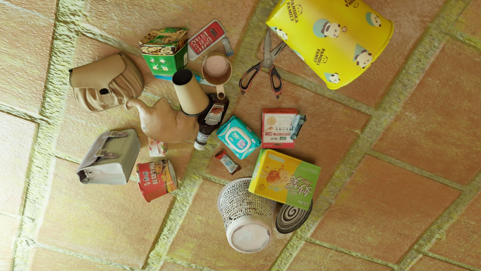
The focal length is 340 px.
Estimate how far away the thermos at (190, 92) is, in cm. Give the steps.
Edges: (174, 73), (201, 113)
Physical span across the view ≈ 14.0 cm
Span in pixels = √((201 − 174)² + (113 − 73)²) = 48 px
Distance = focal length × physical span / span in pixels = 340 × 14.0 / 48 = 99.2 cm
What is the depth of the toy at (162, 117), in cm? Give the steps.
Edges: (128, 99), (194, 139)
Physical span across the view ≈ 23.4 cm
Span in pixels = √((194 − 128)² + (139 − 99)²) = 77 px
Distance = focal length × physical span / span in pixels = 340 × 23.4 / 77 = 103.3 cm
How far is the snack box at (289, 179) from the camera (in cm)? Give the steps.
Edges: (254, 168), (314, 189)
Physical span across the view ≈ 21.7 cm
Span in pixels = √((314 − 254)² + (189 − 168)²) = 64 px
Distance = focal length × physical span / span in pixels = 340 × 21.7 / 64 = 115.3 cm
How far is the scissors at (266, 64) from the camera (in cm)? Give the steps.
Edges: (270, 30), (239, 87)
Physical span across the view ≈ 19.7 cm
Span in pixels = √((270 − 239)² + (87 − 30)²) = 65 px
Distance = focal length × physical span / span in pixels = 340 × 19.7 / 65 = 103.0 cm
